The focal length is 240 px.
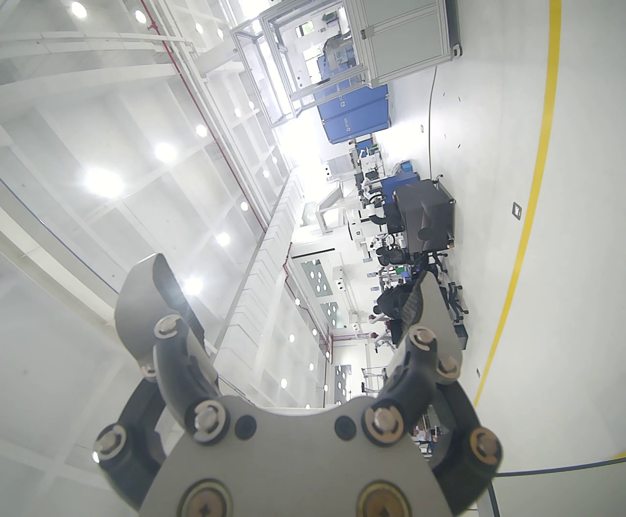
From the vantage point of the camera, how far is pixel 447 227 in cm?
295.3

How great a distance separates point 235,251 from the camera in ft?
19.739

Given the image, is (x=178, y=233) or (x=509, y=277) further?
(x=178, y=233)

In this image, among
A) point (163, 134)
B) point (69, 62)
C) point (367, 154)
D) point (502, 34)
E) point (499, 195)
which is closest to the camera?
point (502, 34)

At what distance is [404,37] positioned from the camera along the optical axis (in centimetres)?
166.5

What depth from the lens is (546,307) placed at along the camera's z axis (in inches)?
53.23

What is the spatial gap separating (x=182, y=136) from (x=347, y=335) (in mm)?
7104

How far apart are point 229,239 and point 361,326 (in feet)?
15.854

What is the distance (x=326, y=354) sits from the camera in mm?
7795

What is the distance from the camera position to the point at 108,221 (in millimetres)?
3289

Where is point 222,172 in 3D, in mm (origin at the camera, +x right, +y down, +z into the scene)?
(-1978, -2243, 5851)

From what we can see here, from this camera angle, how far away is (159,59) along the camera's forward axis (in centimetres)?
458.5

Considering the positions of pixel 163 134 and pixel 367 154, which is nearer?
pixel 163 134

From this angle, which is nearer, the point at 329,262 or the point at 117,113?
the point at 117,113

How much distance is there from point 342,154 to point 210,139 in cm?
388.3

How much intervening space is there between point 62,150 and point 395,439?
4.418m

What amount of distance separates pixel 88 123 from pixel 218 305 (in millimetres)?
3926

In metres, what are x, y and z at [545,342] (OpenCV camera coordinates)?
(1.583, 0.529, 1.400)

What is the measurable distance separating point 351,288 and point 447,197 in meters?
4.727

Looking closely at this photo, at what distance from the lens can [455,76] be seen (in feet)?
6.216

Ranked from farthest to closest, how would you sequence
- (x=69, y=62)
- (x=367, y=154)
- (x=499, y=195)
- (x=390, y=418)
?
1. (x=367, y=154)
2. (x=69, y=62)
3. (x=499, y=195)
4. (x=390, y=418)

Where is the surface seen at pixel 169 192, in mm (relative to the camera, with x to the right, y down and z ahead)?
(-2503, -1305, 4390)

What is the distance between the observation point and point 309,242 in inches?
278.25
